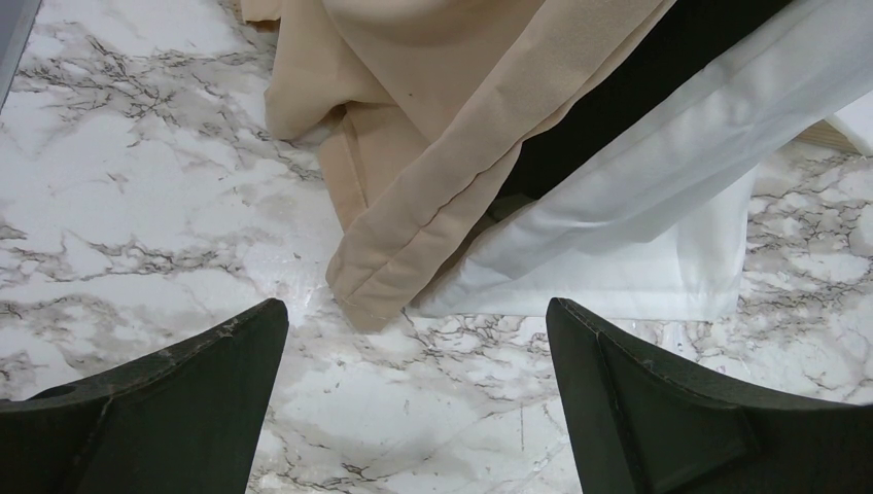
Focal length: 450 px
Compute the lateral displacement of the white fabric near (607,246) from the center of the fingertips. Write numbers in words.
right: one hundred thirty-nine millimetres
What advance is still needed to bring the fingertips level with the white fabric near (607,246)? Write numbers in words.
one hundred forty-five millimetres
